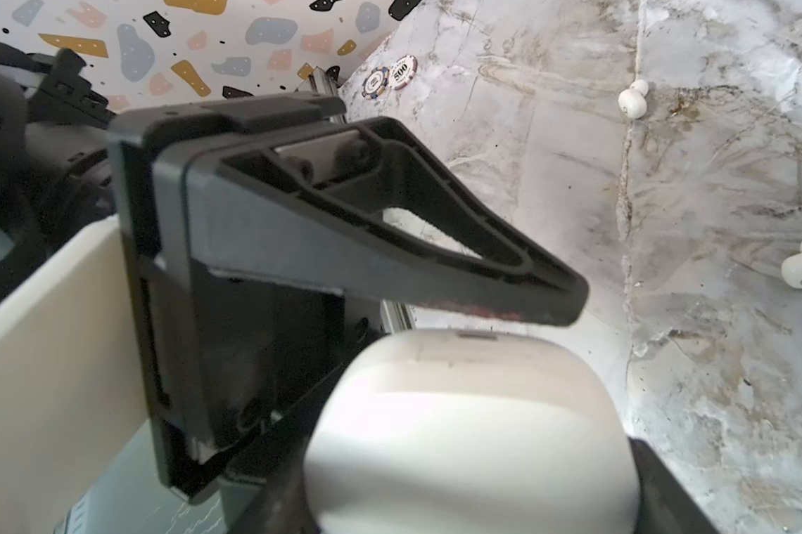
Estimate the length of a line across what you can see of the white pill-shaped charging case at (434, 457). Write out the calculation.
True span ≈ 5.9 cm
Edges: (306, 452), (635, 465)
Span in the image = √((635 - 306)² + (465 - 452)²) = 329 px
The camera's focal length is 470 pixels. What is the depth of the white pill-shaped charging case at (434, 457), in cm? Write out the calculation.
Depth = focal length · true span / span in the image = 470 · 5.9 / 329 = 8.4 cm
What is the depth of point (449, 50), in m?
0.48
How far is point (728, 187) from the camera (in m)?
0.28
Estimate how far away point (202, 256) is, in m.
0.10
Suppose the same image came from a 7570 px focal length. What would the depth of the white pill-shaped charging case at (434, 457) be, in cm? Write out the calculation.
Depth = focal length · true span / span in the image = 7570 · 5.9 / 329 = 135.8 cm
